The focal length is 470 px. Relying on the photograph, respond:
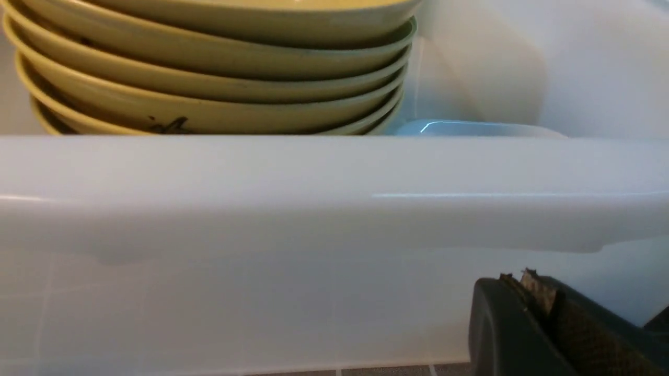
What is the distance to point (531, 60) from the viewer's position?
373 mm

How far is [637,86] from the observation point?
0.879 ft

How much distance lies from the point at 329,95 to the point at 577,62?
21.0cm

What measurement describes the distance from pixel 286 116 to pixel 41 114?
0.124m

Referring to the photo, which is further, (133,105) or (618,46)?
(618,46)

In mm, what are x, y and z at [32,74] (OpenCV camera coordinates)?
(-136, -53, 212)

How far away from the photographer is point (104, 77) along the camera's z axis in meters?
0.185

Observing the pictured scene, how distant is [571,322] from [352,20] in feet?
0.440

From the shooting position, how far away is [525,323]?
93mm

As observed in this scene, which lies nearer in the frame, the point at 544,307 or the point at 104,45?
the point at 544,307

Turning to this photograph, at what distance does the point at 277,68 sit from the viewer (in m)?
0.183

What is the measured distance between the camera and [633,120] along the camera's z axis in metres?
0.271

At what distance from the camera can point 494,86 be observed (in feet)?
1.406

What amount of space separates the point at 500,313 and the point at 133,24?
0.152 m

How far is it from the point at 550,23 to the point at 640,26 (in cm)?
9.0

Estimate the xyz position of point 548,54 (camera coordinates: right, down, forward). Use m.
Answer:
(0.157, -0.103, 0.351)

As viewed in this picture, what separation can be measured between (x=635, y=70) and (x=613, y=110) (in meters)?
0.026

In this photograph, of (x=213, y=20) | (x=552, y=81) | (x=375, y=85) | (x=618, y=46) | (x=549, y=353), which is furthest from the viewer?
(x=552, y=81)

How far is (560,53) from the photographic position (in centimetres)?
33.8

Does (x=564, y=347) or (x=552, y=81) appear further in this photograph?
(x=552, y=81)

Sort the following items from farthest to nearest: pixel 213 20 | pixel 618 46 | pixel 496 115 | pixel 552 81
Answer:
pixel 496 115, pixel 552 81, pixel 618 46, pixel 213 20

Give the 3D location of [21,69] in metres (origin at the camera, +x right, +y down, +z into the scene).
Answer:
(-0.142, -0.056, 0.213)

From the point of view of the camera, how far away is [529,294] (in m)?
0.105
